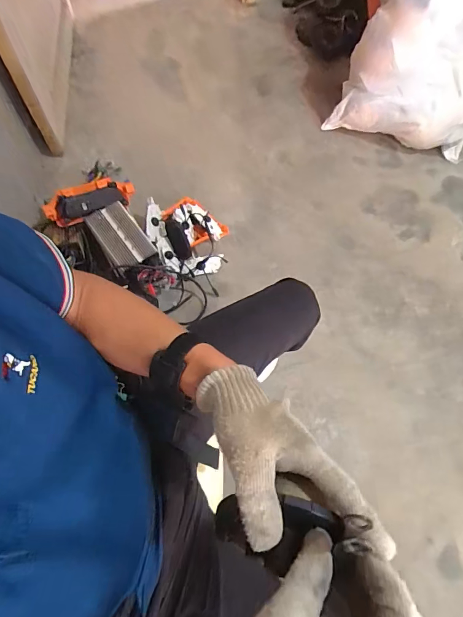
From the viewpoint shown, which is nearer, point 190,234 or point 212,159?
point 190,234

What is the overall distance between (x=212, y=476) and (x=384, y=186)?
1.198 meters

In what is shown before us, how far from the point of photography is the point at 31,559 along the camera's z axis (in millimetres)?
224

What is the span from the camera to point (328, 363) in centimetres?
108.0

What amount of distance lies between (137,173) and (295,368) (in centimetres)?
106.5

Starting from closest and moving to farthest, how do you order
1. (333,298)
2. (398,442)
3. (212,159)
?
(398,442) < (333,298) < (212,159)

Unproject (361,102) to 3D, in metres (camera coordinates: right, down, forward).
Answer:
(0.482, -0.761, 1.315)

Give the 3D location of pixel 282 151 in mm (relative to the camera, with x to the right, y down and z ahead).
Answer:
(202, -625, 1419)

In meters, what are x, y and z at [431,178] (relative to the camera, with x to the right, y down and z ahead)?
(0.762, -0.496, 1.352)

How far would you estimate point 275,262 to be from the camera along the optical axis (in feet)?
4.036

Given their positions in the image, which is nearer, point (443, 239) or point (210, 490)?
point (210, 490)

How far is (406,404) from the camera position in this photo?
41.49 inches

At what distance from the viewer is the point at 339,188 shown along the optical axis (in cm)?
131.1

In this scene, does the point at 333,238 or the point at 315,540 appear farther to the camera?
the point at 333,238

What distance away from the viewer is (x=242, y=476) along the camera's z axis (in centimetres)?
27.1

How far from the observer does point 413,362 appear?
110.0cm

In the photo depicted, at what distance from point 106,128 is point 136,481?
1560mm

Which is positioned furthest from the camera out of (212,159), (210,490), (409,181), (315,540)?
(212,159)

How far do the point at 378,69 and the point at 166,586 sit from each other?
4.907ft

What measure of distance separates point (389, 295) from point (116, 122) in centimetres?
131.4

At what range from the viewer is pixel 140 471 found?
0.413 m

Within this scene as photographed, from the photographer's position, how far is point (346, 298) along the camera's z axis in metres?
1.175

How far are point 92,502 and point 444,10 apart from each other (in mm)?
1447
